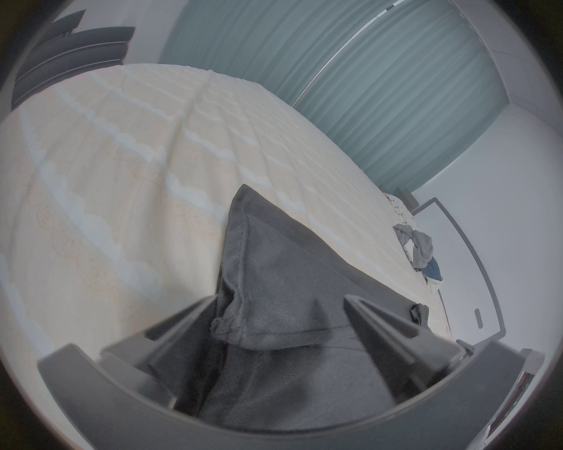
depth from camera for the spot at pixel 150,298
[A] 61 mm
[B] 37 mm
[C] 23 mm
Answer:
A
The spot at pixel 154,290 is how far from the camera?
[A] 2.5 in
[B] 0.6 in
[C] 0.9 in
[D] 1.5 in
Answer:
A
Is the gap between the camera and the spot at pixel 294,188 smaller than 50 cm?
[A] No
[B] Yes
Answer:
B
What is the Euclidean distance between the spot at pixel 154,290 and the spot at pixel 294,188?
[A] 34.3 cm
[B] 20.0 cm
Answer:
B
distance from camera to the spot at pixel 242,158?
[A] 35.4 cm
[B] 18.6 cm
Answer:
B
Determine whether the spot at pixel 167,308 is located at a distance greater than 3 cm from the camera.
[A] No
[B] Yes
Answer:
B
